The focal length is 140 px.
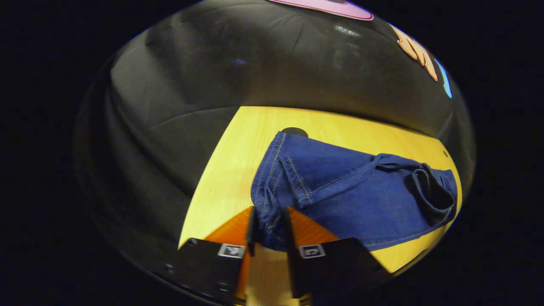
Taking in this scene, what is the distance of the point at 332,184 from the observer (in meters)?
0.148

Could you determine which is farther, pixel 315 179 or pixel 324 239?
pixel 315 179

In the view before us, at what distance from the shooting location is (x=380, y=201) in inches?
5.09

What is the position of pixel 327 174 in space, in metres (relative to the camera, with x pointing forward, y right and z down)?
(0.160, 0.071, 0.027)

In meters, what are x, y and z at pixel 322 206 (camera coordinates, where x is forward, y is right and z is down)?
(0.137, 0.058, 0.066)

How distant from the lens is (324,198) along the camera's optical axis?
0.140m

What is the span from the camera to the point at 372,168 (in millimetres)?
164

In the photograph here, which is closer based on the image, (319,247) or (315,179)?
(319,247)

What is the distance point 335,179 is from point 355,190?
0.035 metres

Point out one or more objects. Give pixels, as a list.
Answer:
- waist [431, 193]
- yellow wooden table [225, 170]

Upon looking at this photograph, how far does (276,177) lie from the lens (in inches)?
6.36

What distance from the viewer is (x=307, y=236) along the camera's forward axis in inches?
2.83

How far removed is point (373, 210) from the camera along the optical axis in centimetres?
12.3

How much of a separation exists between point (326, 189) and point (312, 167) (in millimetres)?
39

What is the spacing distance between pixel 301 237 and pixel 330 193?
85mm

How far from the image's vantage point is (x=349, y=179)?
15.2 centimetres
